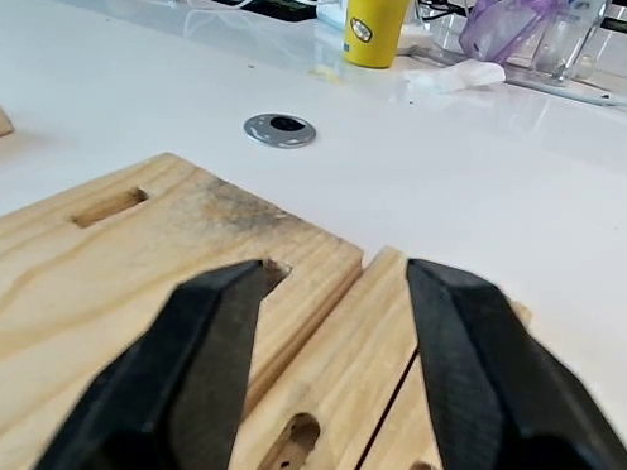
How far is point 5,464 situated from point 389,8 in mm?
520

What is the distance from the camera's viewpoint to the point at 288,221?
0.625 feet

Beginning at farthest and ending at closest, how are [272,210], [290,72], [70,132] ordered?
[290,72]
[70,132]
[272,210]

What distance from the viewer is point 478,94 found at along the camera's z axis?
46.9 centimetres

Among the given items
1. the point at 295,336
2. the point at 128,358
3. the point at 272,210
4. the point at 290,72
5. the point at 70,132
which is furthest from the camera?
the point at 290,72

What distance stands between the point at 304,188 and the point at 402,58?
401mm

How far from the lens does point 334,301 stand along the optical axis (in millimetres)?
161

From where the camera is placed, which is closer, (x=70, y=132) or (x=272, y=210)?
(x=272, y=210)

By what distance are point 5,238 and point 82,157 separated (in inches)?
4.31

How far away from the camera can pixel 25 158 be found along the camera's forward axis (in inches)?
9.59

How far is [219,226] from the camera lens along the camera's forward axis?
0.593ft

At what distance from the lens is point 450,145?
33.9 centimetres

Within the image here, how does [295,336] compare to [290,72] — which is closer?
[295,336]

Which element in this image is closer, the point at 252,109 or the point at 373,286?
the point at 373,286

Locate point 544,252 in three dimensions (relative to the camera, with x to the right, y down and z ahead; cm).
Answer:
(14.2, 1.1, 23.2)

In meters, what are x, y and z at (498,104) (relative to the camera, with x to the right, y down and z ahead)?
(0.215, -0.151, 0.451)

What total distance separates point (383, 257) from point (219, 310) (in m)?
0.125

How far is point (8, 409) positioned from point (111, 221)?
0.287 ft

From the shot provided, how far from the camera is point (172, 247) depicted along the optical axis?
0.548 feet

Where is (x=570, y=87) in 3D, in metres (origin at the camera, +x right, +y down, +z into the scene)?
(0.351, -0.200, 0.529)

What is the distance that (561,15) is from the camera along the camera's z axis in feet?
1.670

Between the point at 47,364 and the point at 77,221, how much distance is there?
0.250 ft

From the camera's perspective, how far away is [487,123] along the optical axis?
0.398m
